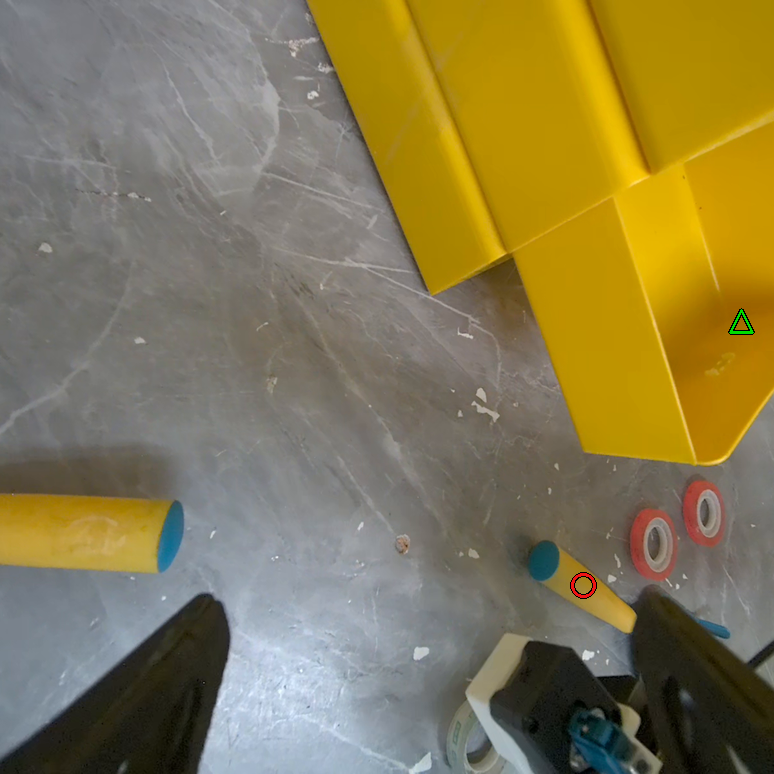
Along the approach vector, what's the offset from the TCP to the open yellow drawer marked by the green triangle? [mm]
Approx. 214 millimetres
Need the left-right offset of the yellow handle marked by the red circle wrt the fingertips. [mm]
Right: 107 millimetres
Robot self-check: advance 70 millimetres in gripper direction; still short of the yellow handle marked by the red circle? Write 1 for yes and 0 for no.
1
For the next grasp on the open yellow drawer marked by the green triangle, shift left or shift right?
Right
